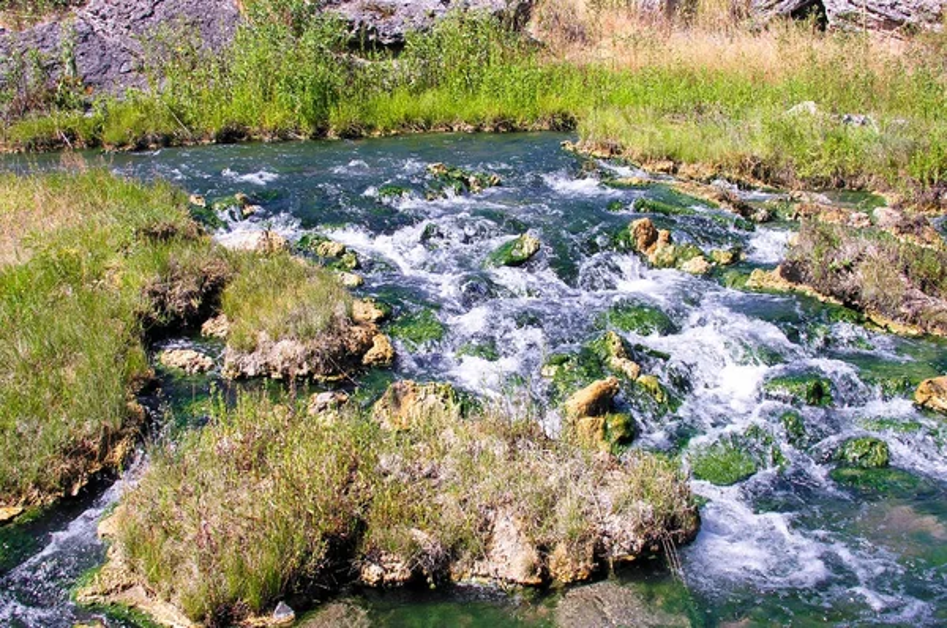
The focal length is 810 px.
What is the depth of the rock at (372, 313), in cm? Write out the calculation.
Opposite edges: (351, 308), (389, 314)
Actual size ≈ 41.2 cm
Apparent size = √((389 − 351)² + (314 − 308)²) = 38 px
Distance from the camera = focal length × actual size ÷ apparent size = 810 × 41.2 ÷ 38 = 878.2 cm
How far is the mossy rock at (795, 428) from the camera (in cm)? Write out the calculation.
Opposite edges: (788, 411), (801, 446)
Actual size ≈ 32.3 cm
Apparent size = √((801 − 788)² + (446 − 411)²) = 37 px
Distance from the camera = focal length × actual size ÷ apparent size = 810 × 32.3 ÷ 37 = 707.1 cm
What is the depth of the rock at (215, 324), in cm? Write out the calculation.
Opposite edges: (201, 325), (229, 325)
Actual size ≈ 29.5 cm
Apparent size = 229 − 201 = 28 px
Distance from the camera = focal length × actual size ÷ apparent size = 810 × 29.5 ÷ 28 = 853.4 cm
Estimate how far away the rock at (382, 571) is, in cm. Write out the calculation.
Opposite edges: (359, 571), (413, 569)
Actual size ≈ 34.4 cm
Apparent size = √((413 − 359)² + (571 − 569)²) = 54 px
Distance from the camera = focal length × actual size ÷ apparent size = 810 × 34.4 ÷ 54 = 516.0 cm
